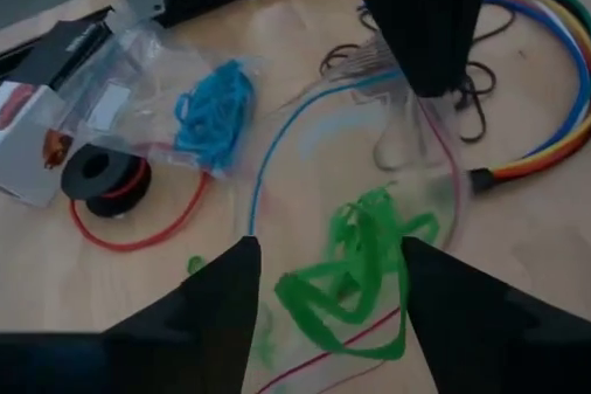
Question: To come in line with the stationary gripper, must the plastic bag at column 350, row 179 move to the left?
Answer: yes

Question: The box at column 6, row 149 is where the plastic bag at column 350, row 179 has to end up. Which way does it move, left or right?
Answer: left

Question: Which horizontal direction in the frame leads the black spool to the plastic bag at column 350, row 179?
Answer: right

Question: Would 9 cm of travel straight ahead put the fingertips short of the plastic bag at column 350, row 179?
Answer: yes

